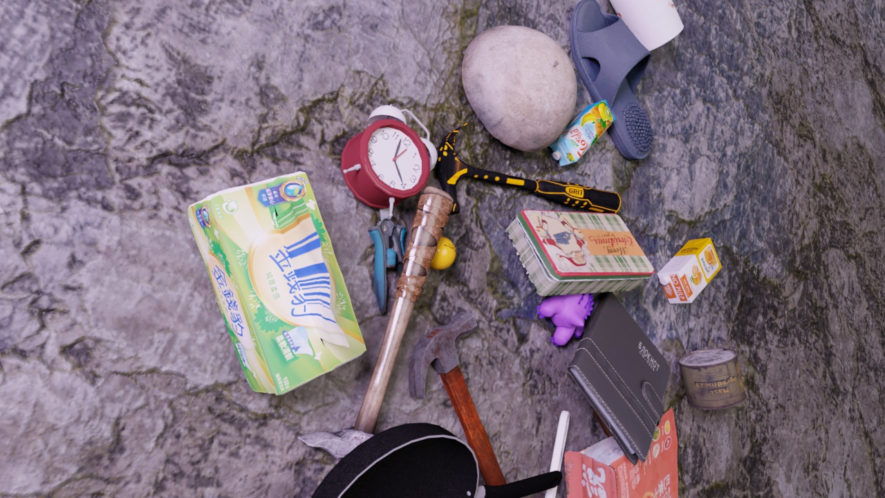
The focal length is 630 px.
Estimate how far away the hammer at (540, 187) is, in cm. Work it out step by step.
Opposite edges: (447, 134), (618, 212)
True span across the line of sight: about 25.8 cm
Span in the image = sqrt((618 - 447)^2 + (212 - 134)^2) = 188 px
Depth = focal length * true span / span in the image = 630 * 25.8 / 188 = 86.5 cm
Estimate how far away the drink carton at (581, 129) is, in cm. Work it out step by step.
Opposite edges: (606, 103), (554, 159)
True span across the line of sight: about 11.3 cm
Span in the image = sqrt((606 - 554)^2 + (159 - 103)^2) = 76 px
Depth = focal length * true span / span in the image = 630 * 11.3 / 76 = 93.7 cm
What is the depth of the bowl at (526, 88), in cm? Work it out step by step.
Opposite edges: (519, 26), (519, 150)
True span across the line of sight: about 16.4 cm
Span in the image = 150 - 26 = 124 px
Depth = focal length * true span / span in the image = 630 * 16.4 / 124 = 83.3 cm
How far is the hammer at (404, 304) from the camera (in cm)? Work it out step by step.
Opposite edges: (452, 197), (325, 451)
True span across the line of sight: about 31.0 cm
Span in the image = sqrt((452 - 325)^2 + (451 - 197)^2) = 284 px
Depth = focal length * true span / span in the image = 630 * 31.0 / 284 = 68.8 cm
